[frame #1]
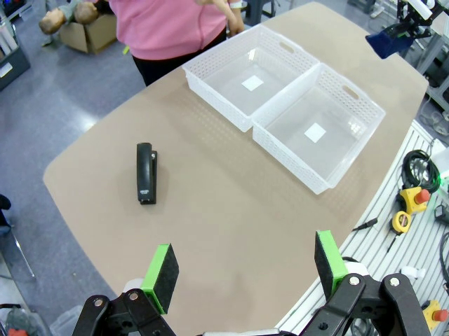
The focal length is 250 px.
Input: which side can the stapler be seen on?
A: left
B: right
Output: A: left
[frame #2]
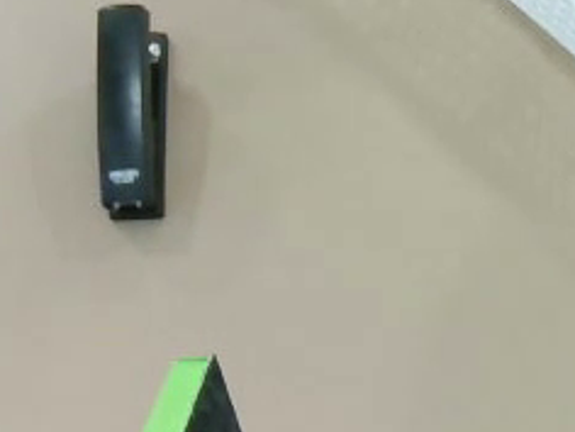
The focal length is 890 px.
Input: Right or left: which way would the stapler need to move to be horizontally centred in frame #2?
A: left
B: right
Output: B: right
